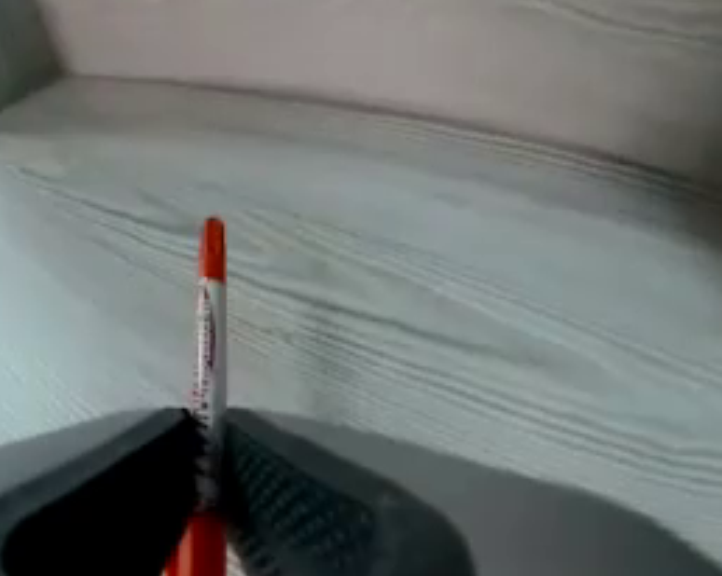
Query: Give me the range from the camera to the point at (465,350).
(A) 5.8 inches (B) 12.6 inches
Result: (A) 5.8 inches
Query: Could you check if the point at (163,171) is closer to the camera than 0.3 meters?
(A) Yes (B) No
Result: (A) Yes
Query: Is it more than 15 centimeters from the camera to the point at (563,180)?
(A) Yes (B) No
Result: (A) Yes
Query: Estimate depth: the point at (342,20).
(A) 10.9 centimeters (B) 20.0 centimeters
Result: (B) 20.0 centimeters
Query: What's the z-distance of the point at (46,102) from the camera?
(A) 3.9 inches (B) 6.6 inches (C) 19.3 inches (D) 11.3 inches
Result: (D) 11.3 inches
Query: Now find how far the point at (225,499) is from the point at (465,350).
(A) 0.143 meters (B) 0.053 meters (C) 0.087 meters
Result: (C) 0.087 meters
